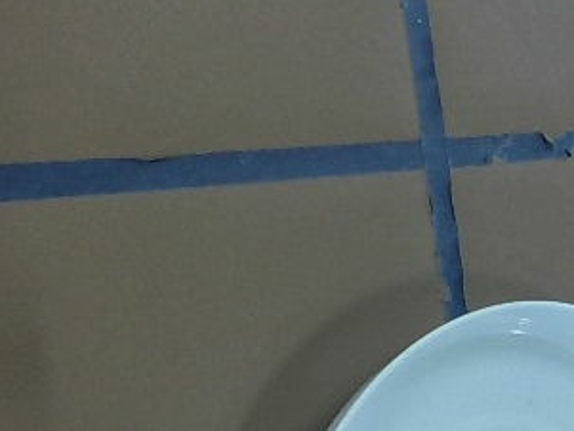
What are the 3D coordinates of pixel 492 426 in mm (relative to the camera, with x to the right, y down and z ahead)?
(66, 67, 285)

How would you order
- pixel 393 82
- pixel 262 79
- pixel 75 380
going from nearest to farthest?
1. pixel 75 380
2. pixel 262 79
3. pixel 393 82

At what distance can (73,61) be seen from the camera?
23.6 centimetres

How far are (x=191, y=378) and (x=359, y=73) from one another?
107 millimetres

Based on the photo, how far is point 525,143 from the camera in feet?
1.00

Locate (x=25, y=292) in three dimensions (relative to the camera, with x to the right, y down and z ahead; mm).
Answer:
(-66, 20, 226)

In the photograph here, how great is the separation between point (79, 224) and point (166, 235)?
24mm

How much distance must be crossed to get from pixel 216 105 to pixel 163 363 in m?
0.07

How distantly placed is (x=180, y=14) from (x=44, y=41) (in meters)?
0.04

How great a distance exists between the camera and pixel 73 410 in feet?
0.75

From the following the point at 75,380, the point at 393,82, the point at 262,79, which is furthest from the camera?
the point at 393,82

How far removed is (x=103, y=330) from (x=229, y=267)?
0.130 feet

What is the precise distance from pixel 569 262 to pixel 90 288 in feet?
0.56

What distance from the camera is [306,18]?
0.27 m

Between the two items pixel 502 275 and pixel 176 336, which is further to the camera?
pixel 502 275

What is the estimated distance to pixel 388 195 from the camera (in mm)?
279

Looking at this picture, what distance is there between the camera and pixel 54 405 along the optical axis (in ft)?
0.74

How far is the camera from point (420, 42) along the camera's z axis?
0.29 meters

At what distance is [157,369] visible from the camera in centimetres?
24.0

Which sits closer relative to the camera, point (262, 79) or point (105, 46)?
point (105, 46)

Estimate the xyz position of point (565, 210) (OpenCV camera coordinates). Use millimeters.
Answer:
(98, -2, 312)

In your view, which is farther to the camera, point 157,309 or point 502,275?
point 502,275

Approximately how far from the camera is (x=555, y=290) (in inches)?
12.08
